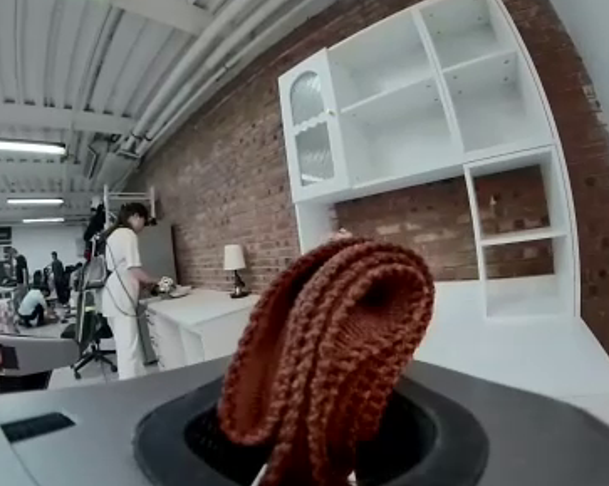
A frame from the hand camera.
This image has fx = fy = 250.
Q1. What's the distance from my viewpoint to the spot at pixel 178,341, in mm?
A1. Approximately 1671mm.

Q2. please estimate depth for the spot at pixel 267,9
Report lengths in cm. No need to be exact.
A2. I'd say 120cm.

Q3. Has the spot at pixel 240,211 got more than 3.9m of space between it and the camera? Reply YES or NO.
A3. NO

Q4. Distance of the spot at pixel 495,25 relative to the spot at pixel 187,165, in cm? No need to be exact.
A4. Around 273cm.

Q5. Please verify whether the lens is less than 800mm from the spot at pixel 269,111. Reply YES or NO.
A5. NO

